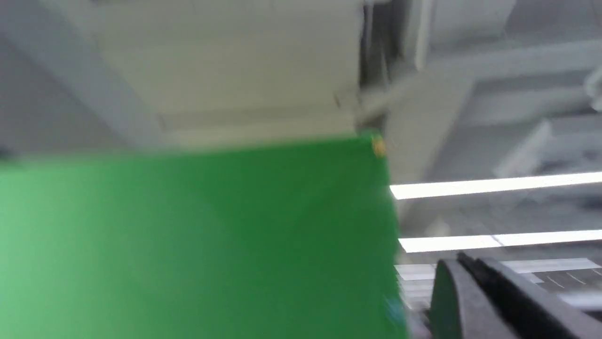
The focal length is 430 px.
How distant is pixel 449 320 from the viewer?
8.8 centimetres

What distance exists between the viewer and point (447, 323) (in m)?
0.090

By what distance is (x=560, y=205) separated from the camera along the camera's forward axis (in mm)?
2667

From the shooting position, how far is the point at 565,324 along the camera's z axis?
0.259ft

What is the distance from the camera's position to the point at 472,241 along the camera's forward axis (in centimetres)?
270.4

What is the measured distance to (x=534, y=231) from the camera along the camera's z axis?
2678mm

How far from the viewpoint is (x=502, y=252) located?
2.698 meters
